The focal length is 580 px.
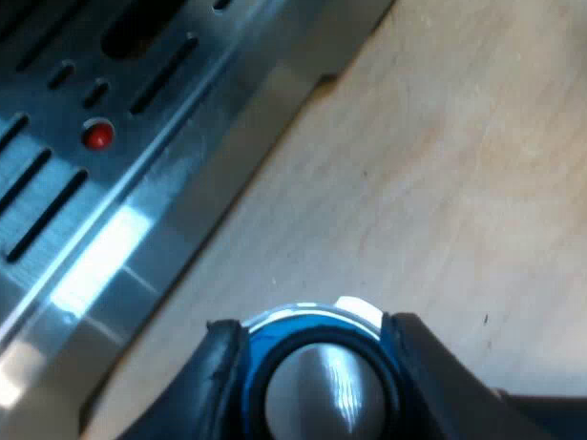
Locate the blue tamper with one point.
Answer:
(320,391)

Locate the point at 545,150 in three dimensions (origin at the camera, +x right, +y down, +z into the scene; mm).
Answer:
(104, -29, 240)

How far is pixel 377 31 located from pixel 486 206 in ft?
0.318

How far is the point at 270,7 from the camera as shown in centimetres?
20.6

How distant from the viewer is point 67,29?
0.688 ft

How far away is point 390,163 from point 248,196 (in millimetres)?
61

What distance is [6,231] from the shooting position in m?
0.180

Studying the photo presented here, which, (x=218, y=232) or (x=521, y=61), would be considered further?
(x=521, y=61)

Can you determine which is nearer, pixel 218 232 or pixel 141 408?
pixel 141 408

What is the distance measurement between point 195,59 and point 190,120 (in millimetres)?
23

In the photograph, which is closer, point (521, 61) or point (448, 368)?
point (448, 368)

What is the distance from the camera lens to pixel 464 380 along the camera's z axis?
0.088m

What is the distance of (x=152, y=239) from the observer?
18.6 cm

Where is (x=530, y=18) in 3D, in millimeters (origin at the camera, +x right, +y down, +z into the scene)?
(107, -91, 266)

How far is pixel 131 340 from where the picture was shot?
0.211 m

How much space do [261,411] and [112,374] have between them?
147 mm

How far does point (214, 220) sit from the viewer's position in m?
0.210

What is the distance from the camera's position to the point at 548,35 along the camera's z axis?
0.261m
